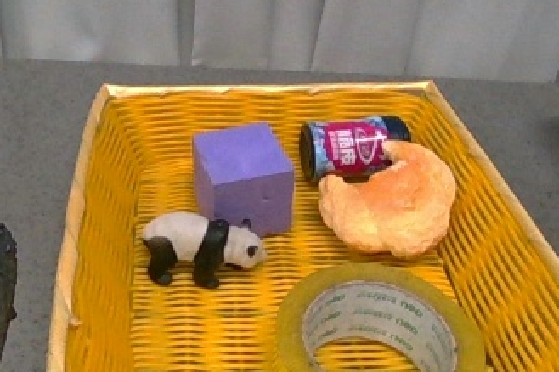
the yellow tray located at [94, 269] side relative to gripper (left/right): Left
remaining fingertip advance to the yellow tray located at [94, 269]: 22.6 cm
